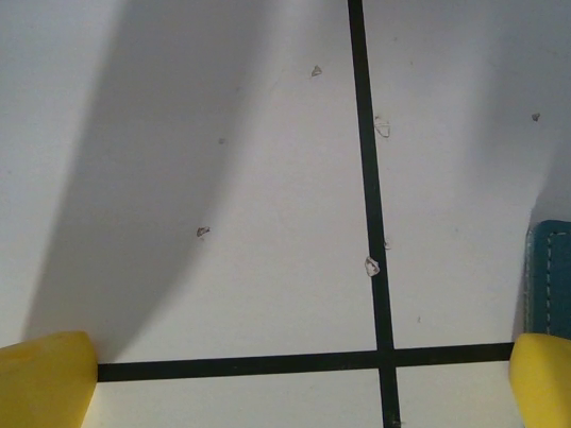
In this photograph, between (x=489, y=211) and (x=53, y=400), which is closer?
(x=53, y=400)

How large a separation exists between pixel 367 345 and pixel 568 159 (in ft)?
0.227

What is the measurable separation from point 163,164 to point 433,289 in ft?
0.237

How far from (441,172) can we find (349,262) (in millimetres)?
33

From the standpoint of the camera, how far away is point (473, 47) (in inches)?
4.31

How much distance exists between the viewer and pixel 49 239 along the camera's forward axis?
10.2cm

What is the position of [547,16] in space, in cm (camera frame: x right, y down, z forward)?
(7.2, -5.4, 11.1)

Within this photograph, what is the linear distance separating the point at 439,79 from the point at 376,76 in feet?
0.054

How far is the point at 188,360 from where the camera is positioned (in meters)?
0.097

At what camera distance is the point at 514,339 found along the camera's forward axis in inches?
3.81

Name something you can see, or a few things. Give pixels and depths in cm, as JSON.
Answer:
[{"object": "white gridded table", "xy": [169, 156], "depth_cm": 10.5}]

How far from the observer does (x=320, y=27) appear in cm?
11.1

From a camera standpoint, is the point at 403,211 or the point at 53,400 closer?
the point at 53,400

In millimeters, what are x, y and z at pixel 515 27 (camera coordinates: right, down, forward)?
(62, -51, 110)

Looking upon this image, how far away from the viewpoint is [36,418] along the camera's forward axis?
0.252 feet

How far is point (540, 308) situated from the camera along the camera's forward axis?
9.7 centimetres

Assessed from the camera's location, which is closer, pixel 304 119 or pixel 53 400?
pixel 53 400

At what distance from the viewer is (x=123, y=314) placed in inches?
3.90
